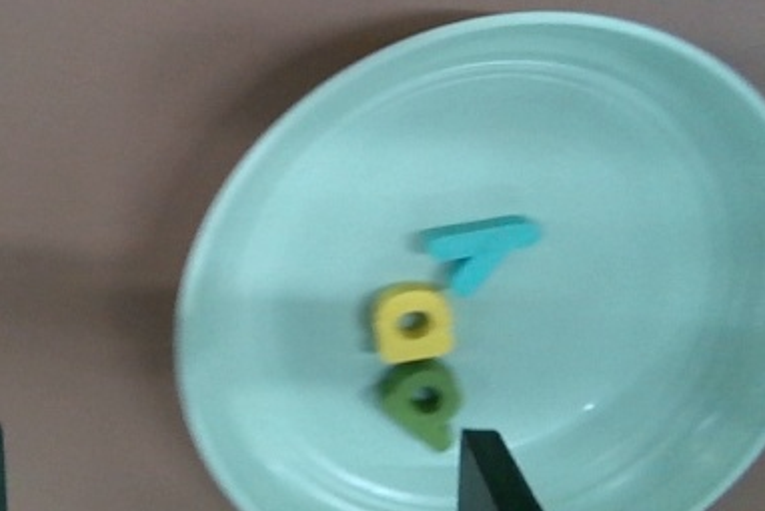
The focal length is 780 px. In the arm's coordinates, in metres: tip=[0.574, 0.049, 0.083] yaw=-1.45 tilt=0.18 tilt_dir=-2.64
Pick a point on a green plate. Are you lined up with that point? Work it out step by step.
Green plate: pixel (633, 349)
Where the gripper would land: (234, 295)
Offset right in the image ≈ 0.135 m
Offset up in the image ≈ -0.034 m
Image right, in the arm's axes = (cos(yaw), sin(yaw)) = (cos(-1.45), sin(-1.45)) = (0.121, -0.993)
Image up, in the arm's axes = (-sin(yaw), cos(yaw)) = (0.993, 0.121)
Move = offset right * image right + offset up * image up = 0.135 * (0.121, -0.993) + (-0.034) * (0.993, 0.121) = (-0.017, -0.138) m
Target = tip + move = (0.574, 0.049) + (-0.017, -0.138) = (0.557, -0.089) m
Length of the move = sqrt((-0.017)^2 + (-0.138)^2) = 0.139 m
Lined up (within 0.02 m)? 0.139 >= 0.02, so no
